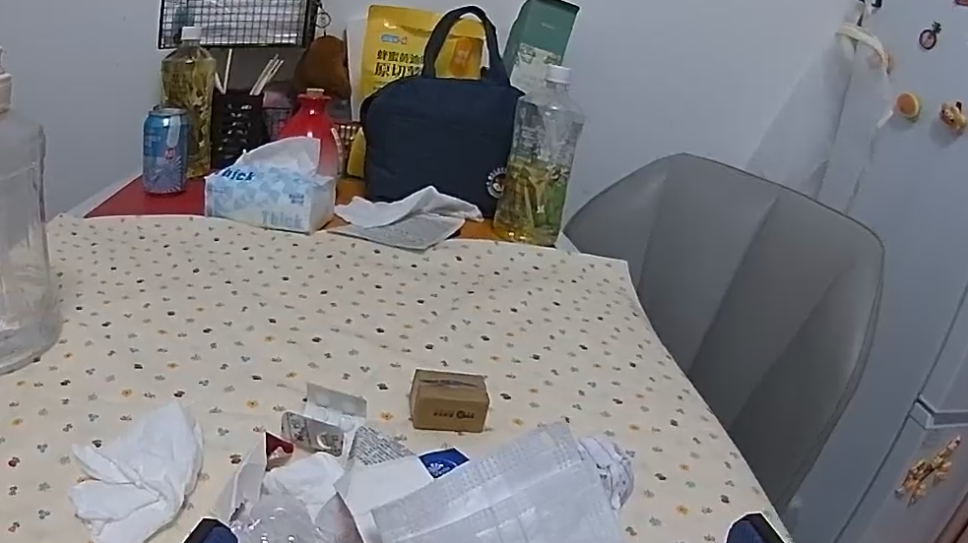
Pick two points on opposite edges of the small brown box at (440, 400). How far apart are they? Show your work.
Physical size ~ 4.9 cm
Edges: (410, 398), (487, 405)
Size in pixels = sqrt((487 - 410)**2 + (405 - 398)**2) = 77 px
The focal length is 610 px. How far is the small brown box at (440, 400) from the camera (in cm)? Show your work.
Depth = focal length * physical size / size in pixels = 610 * 4.9 / 77 = 38.8 cm
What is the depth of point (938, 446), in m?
0.97
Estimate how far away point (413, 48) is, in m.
0.85
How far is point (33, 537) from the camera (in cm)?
23.7
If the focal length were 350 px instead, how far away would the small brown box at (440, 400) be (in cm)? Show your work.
Depth = focal length * physical size / size in pixels = 350 * 4.9 / 77 = 22.3 cm
